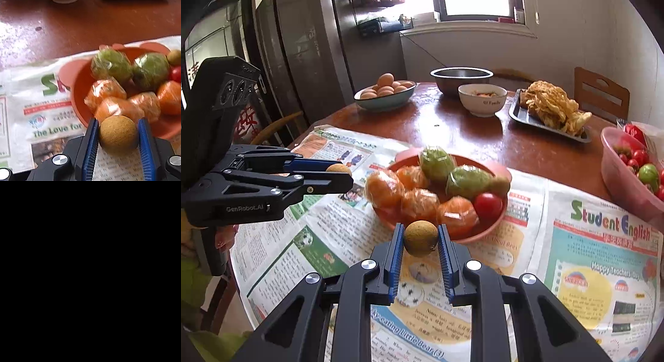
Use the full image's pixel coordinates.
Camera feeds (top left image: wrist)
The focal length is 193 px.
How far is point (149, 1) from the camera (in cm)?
43.3
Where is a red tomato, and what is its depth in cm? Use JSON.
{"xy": [180, 74], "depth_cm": 23.1}
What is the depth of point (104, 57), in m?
0.216
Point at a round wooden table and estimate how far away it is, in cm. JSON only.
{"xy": [30, 35], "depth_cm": 29.8}
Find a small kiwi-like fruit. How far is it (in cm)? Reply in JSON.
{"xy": [175, 57], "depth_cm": 24.0}
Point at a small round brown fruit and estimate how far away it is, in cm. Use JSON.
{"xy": [118, 134], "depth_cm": 10.8}
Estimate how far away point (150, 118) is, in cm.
19.1
